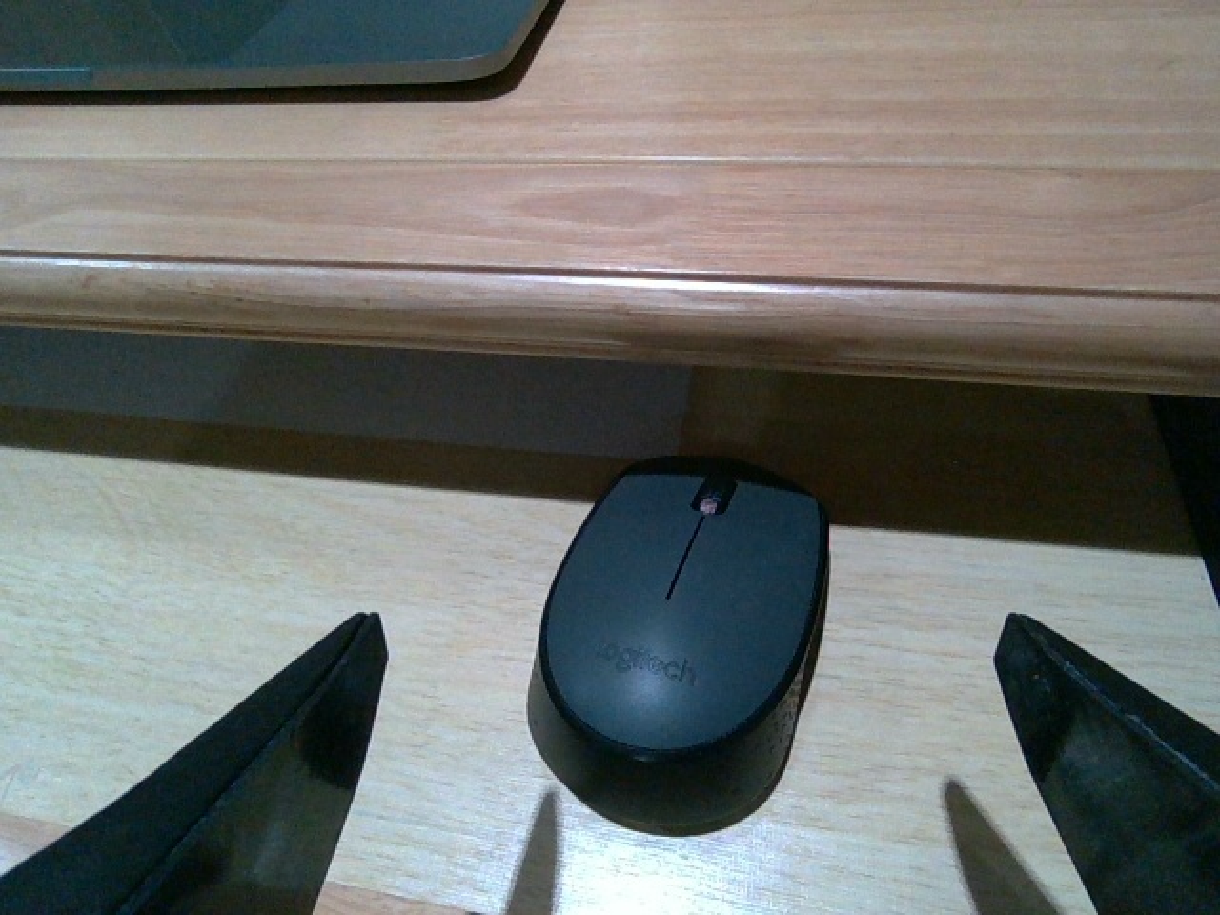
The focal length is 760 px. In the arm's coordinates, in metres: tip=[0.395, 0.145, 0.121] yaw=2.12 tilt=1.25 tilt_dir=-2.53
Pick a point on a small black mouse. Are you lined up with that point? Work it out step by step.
Small black mouse: pixel (687, 641)
Going straight down, the gripper lands at: (703, 792)
Gap right in the image: about -0.001 m
Gap up in the image: about 0.027 m
Image right, in the arm's axes = (cos(yaw), sin(yaw)) = (cos(2.12), sin(2.12)) = (-0.522, 0.853)
Image up, in the arm's axes = (-sin(yaw), cos(yaw)) = (-0.853, -0.522)
Move = gap right * image right + gap up * image up = -0.001 * (-0.522, 0.853) + 0.027 * (-0.853, -0.522) = (-0.023, -0.015) m
New position = tip + move = (0.395, 0.145) + (-0.023, -0.015) = (0.372, 0.130) m
Distance to move = sqrt((-0.023)^2 + (-0.015)^2) = 0.027 m
Lined up (within 0.02 m)? 0.027 >= 0.02, so no
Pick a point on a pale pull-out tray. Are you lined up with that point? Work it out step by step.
Pale pull-out tray: pixel (229, 610)
Going straight down, the gripper lands at: (703, 792)
Gap right in the image: about -0.128 m
Gap up in the image: about 0.057 m
Image right, in the arm's axes = (cos(yaw), sin(yaw)) = (cos(2.12), sin(2.12)) = (-0.522, 0.853)
Image up, in the arm's axes = (-sin(yaw), cos(yaw)) = (-0.853, -0.522)
Move = gap right * image right + gap up * image up = -0.128 * (-0.522, 0.853) + 0.057 * (-0.853, -0.522) = (0.018, -0.139) m
New position = tip + move = (0.395, 0.145) + (0.018, -0.139) = (0.413, 0.006) m
Distance to move = sqrt(0.018^2 + (-0.139)^2) = 0.140 m
Lined up (within 0.02 m)? 0.140 >= 0.02, so no
